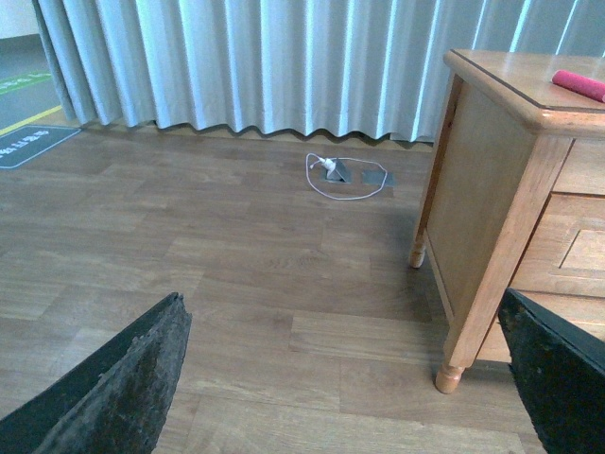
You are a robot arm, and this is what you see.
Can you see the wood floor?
yes
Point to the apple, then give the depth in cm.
not found
